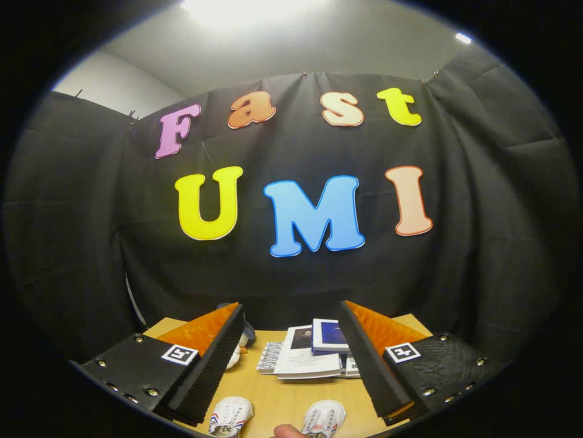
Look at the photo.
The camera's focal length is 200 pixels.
Q: How far does pixel (344,257) lie from the point of view of this shot?
A: 0.693m
Q: What's the camera's distance to pixel (393,162)?
A: 0.691m
Q: What's the range from the camera to pixel (133,166)?
A: 0.876m
Q: Depth estimate for pixel (255,233), please.
A: 0.755m
